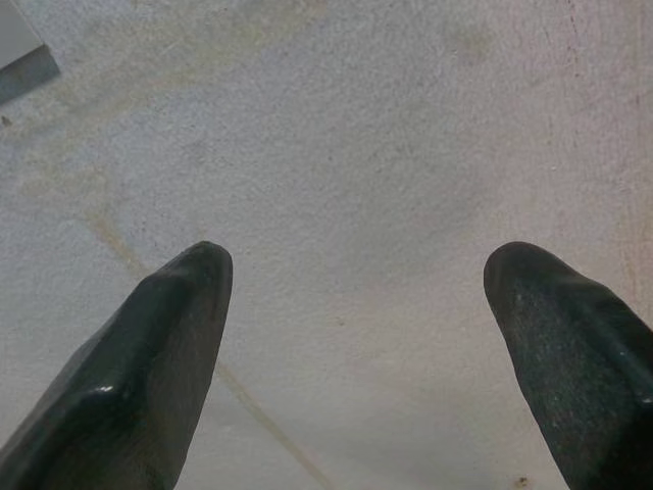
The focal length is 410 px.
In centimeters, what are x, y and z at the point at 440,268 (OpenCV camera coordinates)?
(5.5, 1.4, 20.1)

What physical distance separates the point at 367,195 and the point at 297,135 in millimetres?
40

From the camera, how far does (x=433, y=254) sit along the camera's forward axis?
0.197m

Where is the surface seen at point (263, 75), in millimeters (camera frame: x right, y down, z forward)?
(-24, -62, 157)

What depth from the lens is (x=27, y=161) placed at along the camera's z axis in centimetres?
17.7

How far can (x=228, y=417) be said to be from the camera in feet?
0.872

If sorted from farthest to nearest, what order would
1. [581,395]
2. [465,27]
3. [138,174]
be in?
[138,174] → [465,27] → [581,395]

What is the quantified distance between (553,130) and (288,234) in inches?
4.69

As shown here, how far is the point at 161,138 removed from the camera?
0.171 m

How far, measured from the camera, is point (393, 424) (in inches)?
10.51

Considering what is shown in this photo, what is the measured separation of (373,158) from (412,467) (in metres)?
0.229

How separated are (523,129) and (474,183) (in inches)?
1.10

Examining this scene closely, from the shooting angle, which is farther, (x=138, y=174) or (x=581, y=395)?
(x=138, y=174)

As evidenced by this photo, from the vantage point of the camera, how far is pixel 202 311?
7.7 centimetres

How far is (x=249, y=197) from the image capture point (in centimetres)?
18.3

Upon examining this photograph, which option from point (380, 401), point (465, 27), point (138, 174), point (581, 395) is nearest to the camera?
point (581, 395)

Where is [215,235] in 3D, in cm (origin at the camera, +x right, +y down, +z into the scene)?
(-5.1, -0.2, 19.4)

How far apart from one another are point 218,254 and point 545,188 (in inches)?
5.82

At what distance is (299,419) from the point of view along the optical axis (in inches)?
10.48

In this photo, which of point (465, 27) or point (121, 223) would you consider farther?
point (121, 223)

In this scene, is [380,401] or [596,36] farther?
[380,401]

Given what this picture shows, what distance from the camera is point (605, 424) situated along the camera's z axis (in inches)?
2.41

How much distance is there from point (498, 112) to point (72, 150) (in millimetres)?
175
